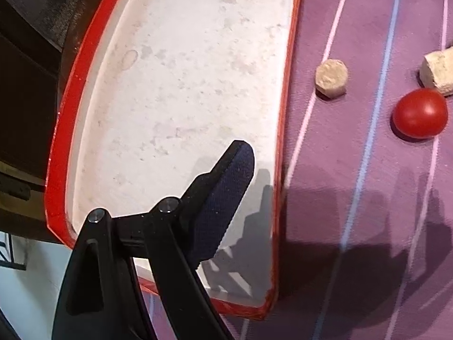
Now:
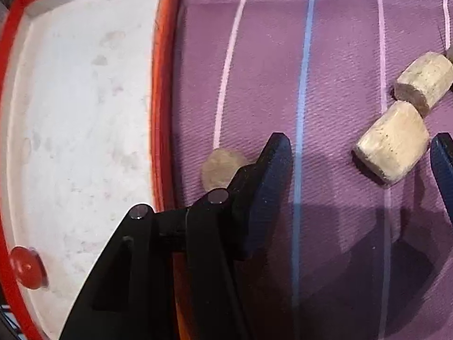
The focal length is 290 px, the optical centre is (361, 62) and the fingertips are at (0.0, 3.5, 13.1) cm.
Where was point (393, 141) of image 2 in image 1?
[446, 62]
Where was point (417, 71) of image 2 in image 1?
out of view
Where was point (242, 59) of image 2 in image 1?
[348, 13]
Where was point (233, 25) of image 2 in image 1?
out of view
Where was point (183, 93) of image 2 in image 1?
[302, 28]
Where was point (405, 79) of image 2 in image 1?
out of view
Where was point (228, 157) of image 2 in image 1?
[339, 64]
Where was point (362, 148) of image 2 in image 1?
[425, 58]
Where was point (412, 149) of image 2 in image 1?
out of view
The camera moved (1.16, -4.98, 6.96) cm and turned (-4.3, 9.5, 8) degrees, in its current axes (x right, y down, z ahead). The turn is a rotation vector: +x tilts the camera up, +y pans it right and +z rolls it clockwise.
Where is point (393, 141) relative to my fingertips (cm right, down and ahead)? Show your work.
Match in image 1: (446, 62)
Lens distortion: small
With the camera's turn undone = (446, 62) rotated by (4.3, -9.5, -8) degrees = (394, 32)
Disparity in y = 32 − 141 = -109 px
Pixels from centre = 32 − 62 = -30 px
Depth = (focal length × move down − pixels from centre × move ahead) / disparity = (290 × (-4.98) − (-30) × 6.96) / (-109) = (-1444.2 − (-208.8)) / (-109) = -1235.4 / (-109) = 11.3 cm
Right of the camera = (x − centre x) × depth / focal length = (393 − 361) × 11.3 / 290 = 1.2 cm
Down from the camera = (y − centre y) × depth / focal length = (141 − 62) × 11.3 / 290 = 3.1 cm
Offset = (right, down, depth) − fingertips = (1.2, 3.1, 11.3) − (0.0, 3.5, 13.1) = (1.2, -0.4, -1.8) cm
Between the fingers? yes
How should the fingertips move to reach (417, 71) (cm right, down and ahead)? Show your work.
Match in image 1: out of view, so can't triangulate
Depth by eye ≈ 13.7 cm
Right of the camera = (x − centre x) × depth / focal length = (417 − 361) × 13.7 / 290 = 2.6 cm
Down from the camera = (y − centre y) × depth / focal length = (71 − 62) × 13.7 / 290 = 0.4 cm
Offset = (right, down, depth) − fingertips = (2.6, 0.4, 13.7) − (0.0, 3.5, 13.1) = (2.6, -3.1, 0.6) cm
Between the fingers? no
